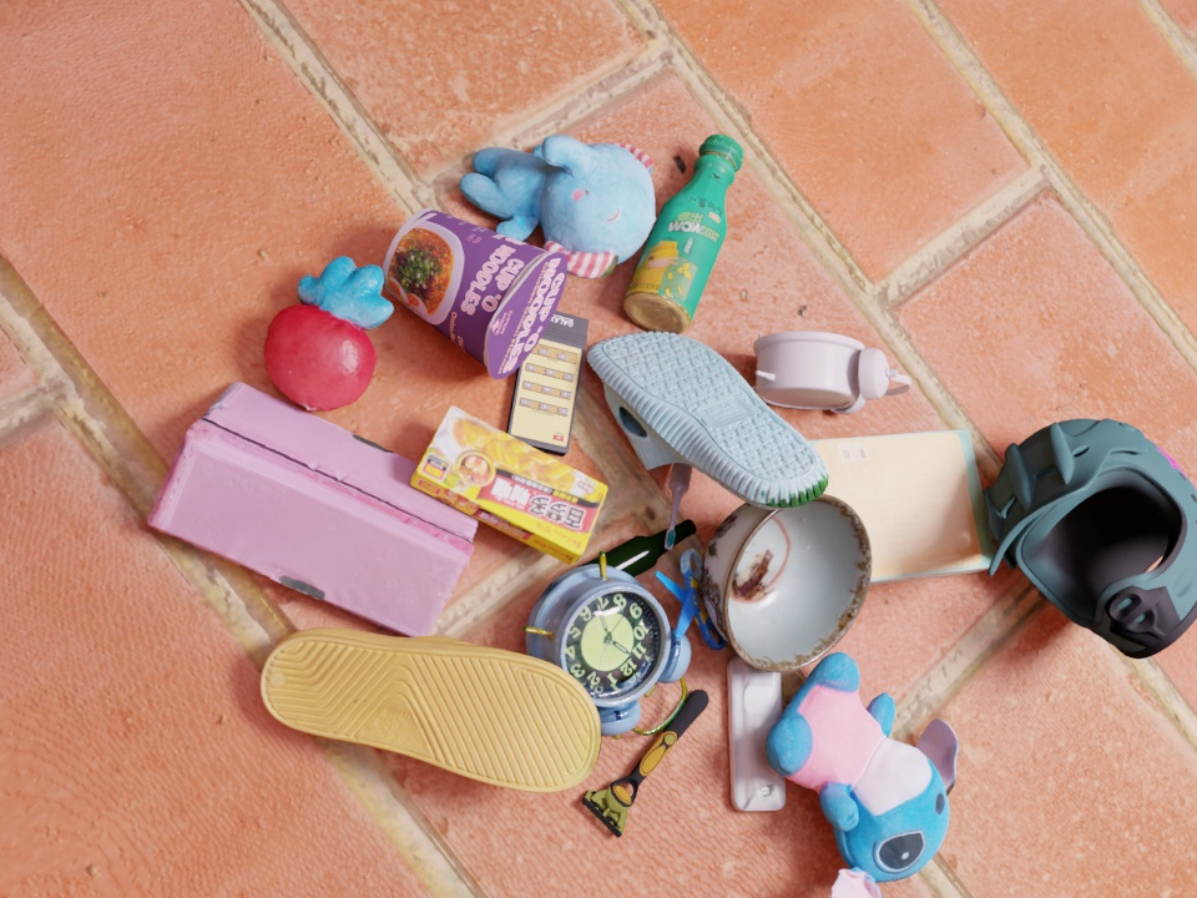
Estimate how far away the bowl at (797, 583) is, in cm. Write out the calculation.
Edge pixels: (787, 508), (787, 672)
Physical size parallel to the image plane: about 14.4 cm
Size in the image = 672 - 508 = 164 px
Focal length: about 1140 px
Distance from the camera = focal length * physical size / size in the image = 1140 * 14.4 / 164 = 100.1 cm
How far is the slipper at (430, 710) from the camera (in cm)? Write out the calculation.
Edge pixels: (263, 669), (602, 737)
Physical size parallel to the image plane: about 26.9 cm
Size in the image = sqrt((602 - 263)^2 + (737 - 669)^2) = 346 px
Distance from the camera = focal length * physical size / size in the image = 1140 * 26.9 / 346 = 88.6 cm
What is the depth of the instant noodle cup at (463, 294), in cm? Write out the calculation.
Edge pixels: (382, 265), (549, 322)
Physical size parallel to the image plane: about 15.0 cm
Size in the image = sqrt((549 - 382)^2 + (322 - 265)^2) = 176 px
Distance from the camera = focal length * physical size / size in the image = 1140 * 15.0 / 176 = 97.2 cm
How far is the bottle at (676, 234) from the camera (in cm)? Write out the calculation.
Edge pixels: (726, 135), (649, 330)
Physical size parallel to the image plane: about 20.1 cm
Size in the image = sqrt((726 - 649)^2 + (330 - 135)^2) = 210 px
Distance from the camera = focal length * physical size / size in the image = 1140 * 20.1 / 210 = 109.1 cm
